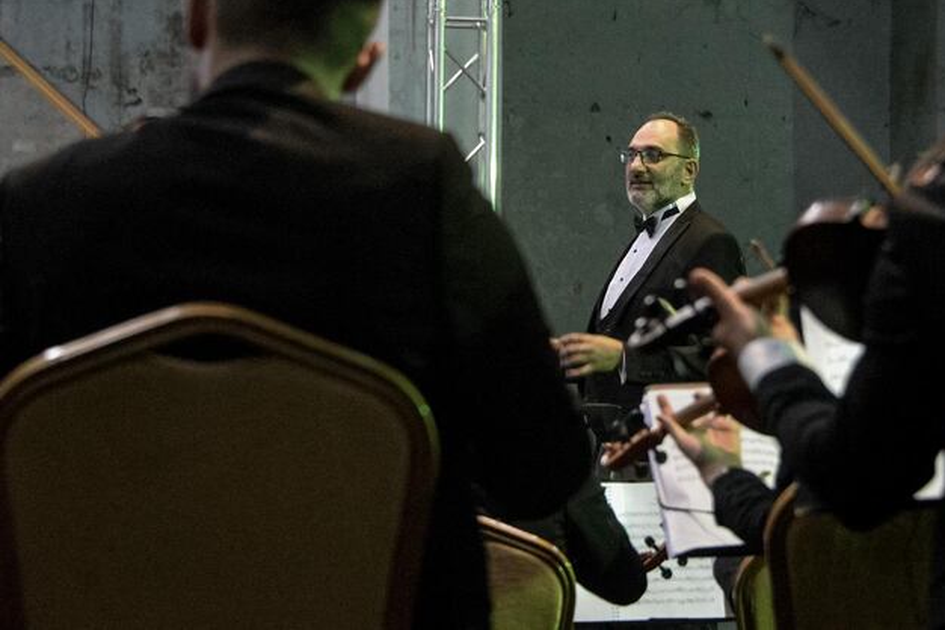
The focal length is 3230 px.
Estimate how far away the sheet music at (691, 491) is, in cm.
389.9
